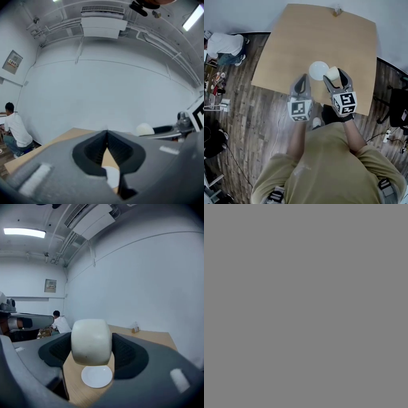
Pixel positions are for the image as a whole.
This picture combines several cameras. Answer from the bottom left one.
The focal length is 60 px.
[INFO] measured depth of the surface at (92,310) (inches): 48.7
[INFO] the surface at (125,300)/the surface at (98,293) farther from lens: surface at (98,293)
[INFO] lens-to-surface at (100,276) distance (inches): 42.2
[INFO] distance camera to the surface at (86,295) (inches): 52.6
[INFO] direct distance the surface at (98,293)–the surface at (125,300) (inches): 20.3
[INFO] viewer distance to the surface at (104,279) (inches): 40.3
